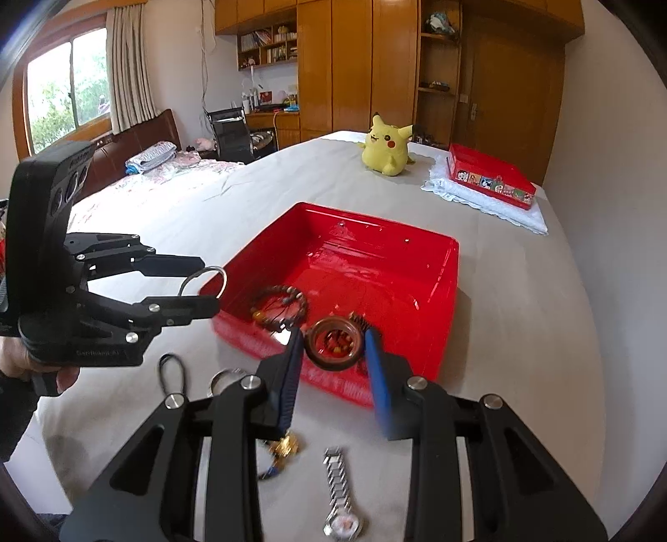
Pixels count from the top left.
Prompt: I'd like the distance from the camera to the gold charm @ (282, 448). Measure in cm.
Response: 18.7

Prompt: Find the distance between point (549, 222) and the camera. Measure in cm.
Response: 53.5

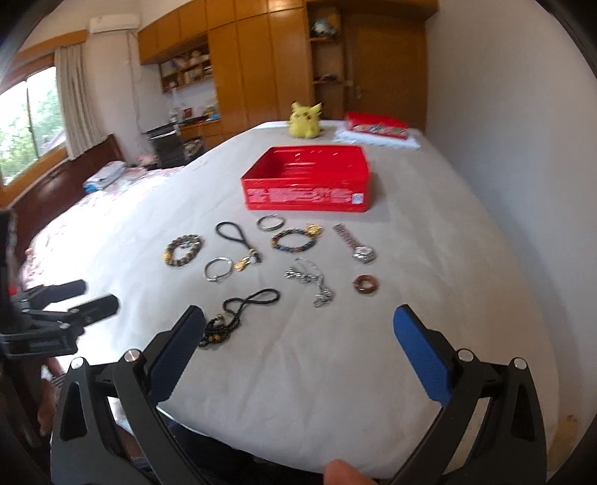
Prompt: I'd like the distance from the camera to the bed @ (317, 373). Measure in cm.
Response: 20.3

Prompt: Find the distance between point (281, 117) and the camera. Measure in cm.
Response: 217.5

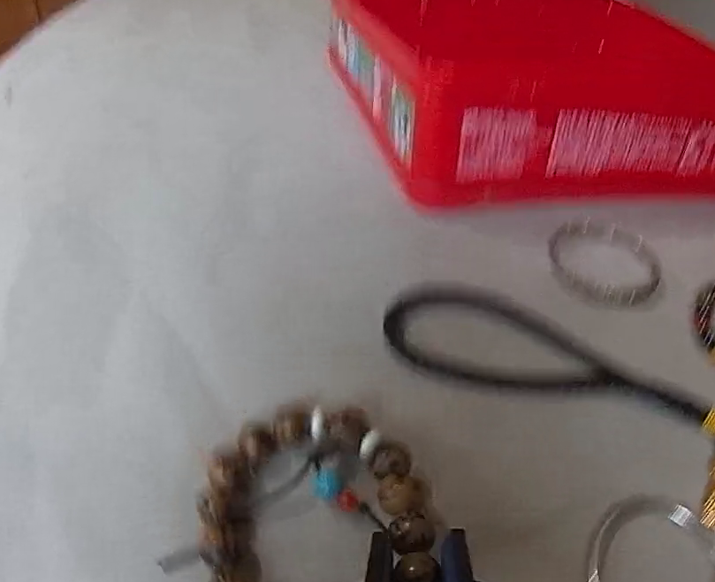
Prompt: I'd like the distance from the camera to the sheet @ (78, 173). Measure in cm.
Response: 27.7

Prompt: Find the distance between point (618, 455) and the camera. Measure in cm.
Response: 14.4

